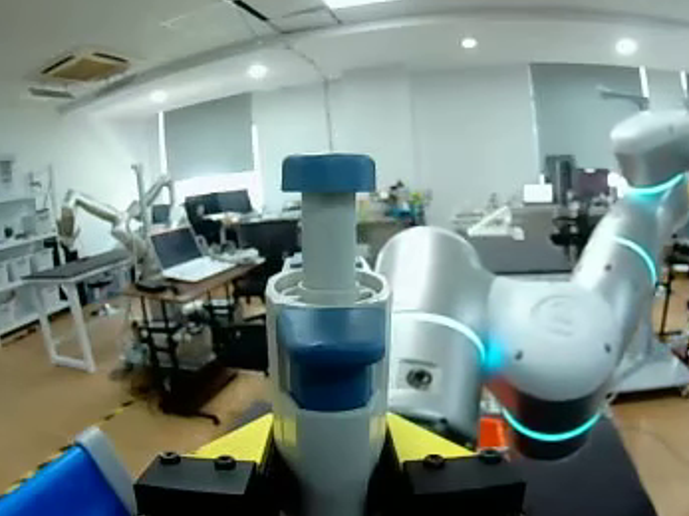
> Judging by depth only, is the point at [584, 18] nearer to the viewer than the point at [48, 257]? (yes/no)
Yes
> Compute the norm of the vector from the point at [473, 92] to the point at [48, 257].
17.6 feet
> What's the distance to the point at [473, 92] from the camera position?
15.4 feet
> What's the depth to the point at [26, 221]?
12.2 feet
